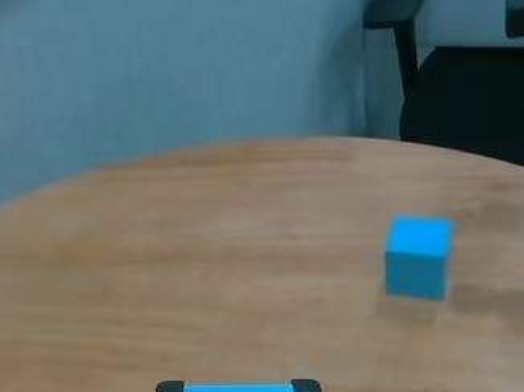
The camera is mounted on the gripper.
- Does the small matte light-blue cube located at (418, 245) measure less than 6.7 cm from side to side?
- Yes.
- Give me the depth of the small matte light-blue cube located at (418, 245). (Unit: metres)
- ~0.318 m.
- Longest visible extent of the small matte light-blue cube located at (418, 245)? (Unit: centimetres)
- ~4.1 cm.
